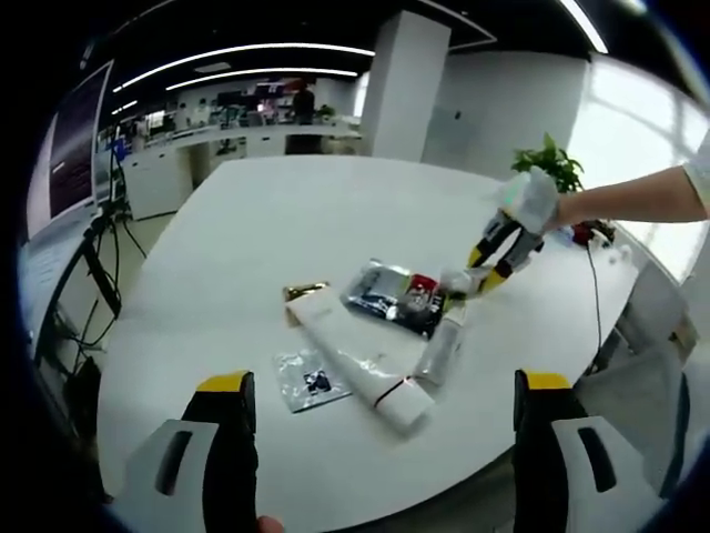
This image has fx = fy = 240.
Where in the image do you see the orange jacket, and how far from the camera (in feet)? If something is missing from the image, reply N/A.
N/A
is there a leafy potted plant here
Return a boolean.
true
